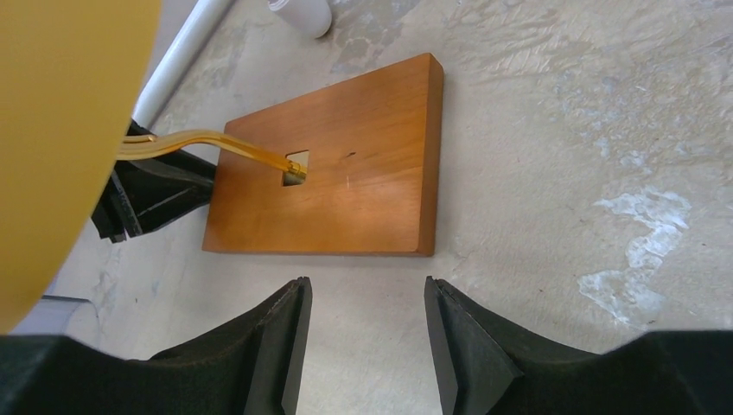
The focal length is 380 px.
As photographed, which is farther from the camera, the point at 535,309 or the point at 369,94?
the point at 369,94

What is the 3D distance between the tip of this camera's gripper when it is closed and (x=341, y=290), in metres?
0.103

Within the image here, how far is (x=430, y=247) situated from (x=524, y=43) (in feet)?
0.413

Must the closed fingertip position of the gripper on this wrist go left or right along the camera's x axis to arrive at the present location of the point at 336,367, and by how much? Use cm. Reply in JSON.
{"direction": "left", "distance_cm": 2.1}

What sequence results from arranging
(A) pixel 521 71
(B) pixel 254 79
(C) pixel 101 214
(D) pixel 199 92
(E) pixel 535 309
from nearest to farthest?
(E) pixel 535 309
(A) pixel 521 71
(C) pixel 101 214
(B) pixel 254 79
(D) pixel 199 92

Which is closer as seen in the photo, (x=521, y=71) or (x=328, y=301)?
(x=521, y=71)

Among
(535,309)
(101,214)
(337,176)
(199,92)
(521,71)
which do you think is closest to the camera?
(535,309)

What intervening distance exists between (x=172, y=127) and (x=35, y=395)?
499mm

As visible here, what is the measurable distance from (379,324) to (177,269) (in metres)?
0.254

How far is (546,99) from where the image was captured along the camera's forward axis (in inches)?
7.65

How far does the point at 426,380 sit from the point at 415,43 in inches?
8.41

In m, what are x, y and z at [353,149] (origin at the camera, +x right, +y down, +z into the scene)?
(-0.012, -0.040, 0.237)

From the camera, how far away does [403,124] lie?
0.219 meters

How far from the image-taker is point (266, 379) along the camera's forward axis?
0.300 ft

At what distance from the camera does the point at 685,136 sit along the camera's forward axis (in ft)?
0.511

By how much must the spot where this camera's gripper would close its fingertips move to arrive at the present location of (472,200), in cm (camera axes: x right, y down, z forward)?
(5.6, -3.3, 5.8)

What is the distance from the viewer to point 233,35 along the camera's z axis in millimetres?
424

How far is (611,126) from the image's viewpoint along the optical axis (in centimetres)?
17.3

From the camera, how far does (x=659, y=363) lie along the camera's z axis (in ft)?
0.119

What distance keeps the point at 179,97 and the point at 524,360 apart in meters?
0.521

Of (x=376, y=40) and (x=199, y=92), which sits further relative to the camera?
(x=199, y=92)

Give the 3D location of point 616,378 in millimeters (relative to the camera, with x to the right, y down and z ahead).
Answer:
(28, 19, 42)

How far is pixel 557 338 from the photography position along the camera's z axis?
0.166 meters

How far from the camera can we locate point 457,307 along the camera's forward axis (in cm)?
10.6

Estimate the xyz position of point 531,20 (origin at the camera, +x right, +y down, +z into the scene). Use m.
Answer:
(0.089, -0.109, 0.210)

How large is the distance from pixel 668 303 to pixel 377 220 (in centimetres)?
13.6

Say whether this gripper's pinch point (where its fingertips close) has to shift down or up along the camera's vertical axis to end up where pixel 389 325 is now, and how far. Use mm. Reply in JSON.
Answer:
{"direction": "down", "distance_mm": 39}
